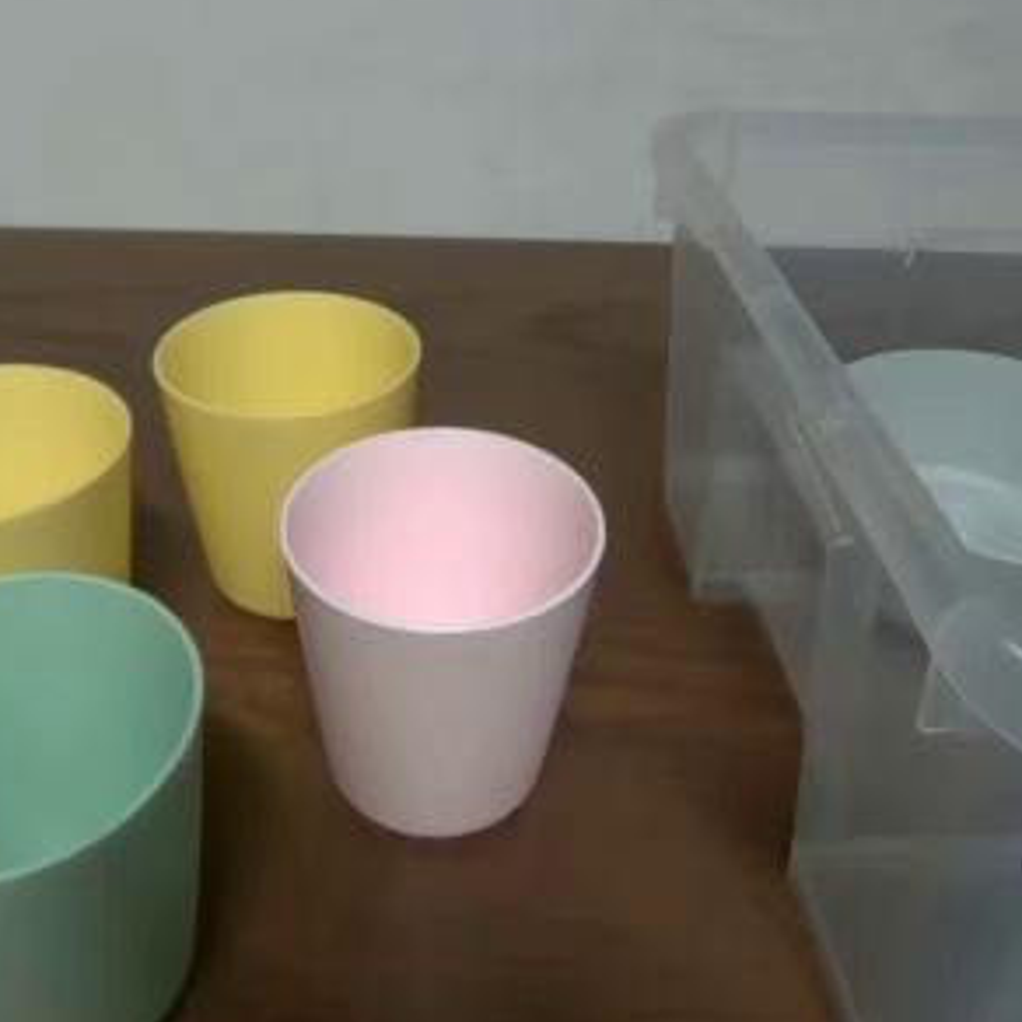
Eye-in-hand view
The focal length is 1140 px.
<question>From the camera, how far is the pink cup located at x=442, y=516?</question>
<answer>about 30.4 centimetres</answer>
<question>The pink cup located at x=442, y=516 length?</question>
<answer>about 9.9 centimetres</answer>
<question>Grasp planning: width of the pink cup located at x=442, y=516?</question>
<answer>about 6.3 centimetres</answer>
